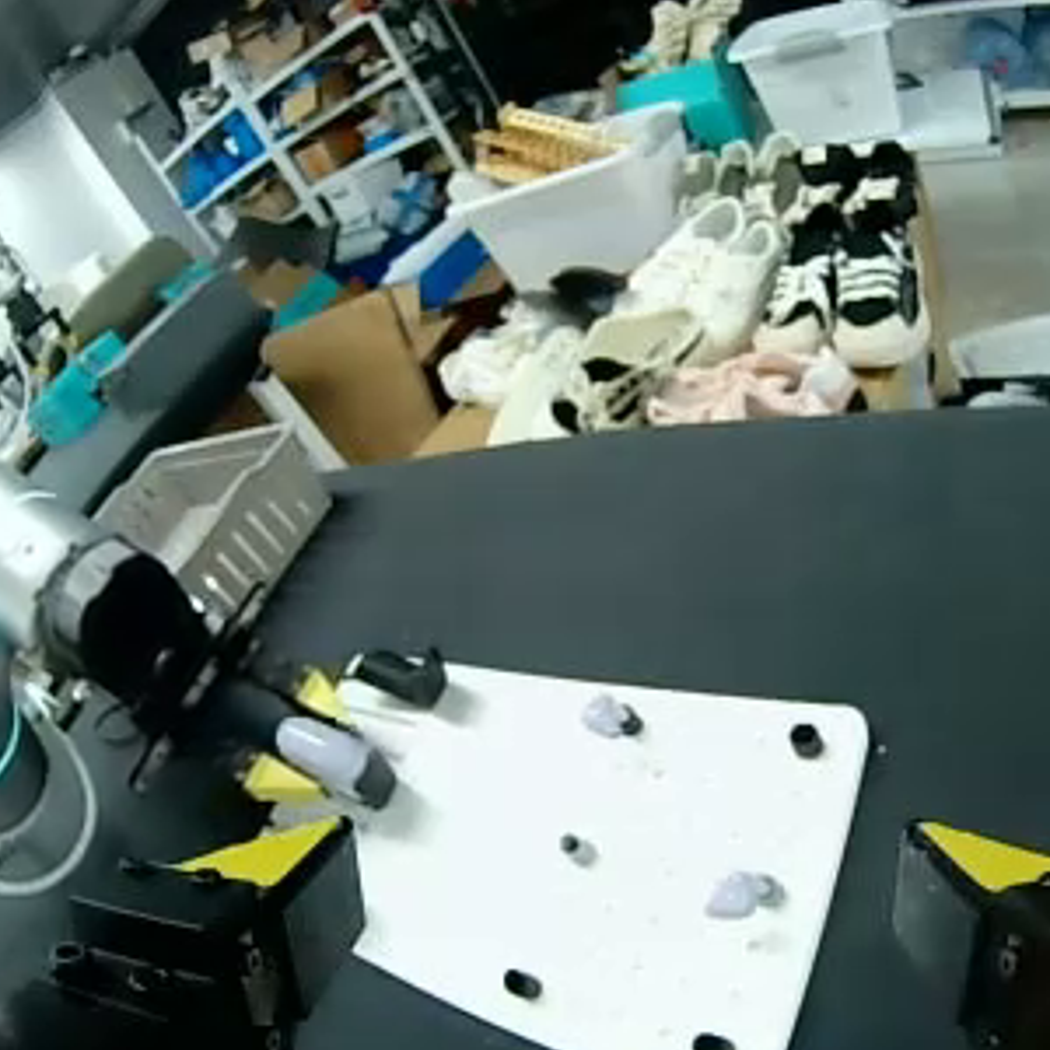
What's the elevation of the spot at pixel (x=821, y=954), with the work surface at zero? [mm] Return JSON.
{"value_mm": 0}
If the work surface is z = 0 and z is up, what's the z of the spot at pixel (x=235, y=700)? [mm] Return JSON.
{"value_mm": 75}
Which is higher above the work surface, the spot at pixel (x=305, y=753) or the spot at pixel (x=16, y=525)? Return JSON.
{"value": "spot at pixel (x=16, y=525)"}
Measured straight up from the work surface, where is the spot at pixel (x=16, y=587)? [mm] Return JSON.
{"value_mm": 185}
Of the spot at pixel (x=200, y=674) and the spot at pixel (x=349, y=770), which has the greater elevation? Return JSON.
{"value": "spot at pixel (x=200, y=674)"}
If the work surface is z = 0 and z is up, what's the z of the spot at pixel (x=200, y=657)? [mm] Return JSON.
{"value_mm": 93}
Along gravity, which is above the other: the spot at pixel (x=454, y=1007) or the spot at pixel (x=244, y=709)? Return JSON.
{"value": "spot at pixel (x=244, y=709)"}
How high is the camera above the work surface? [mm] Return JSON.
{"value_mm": 265}
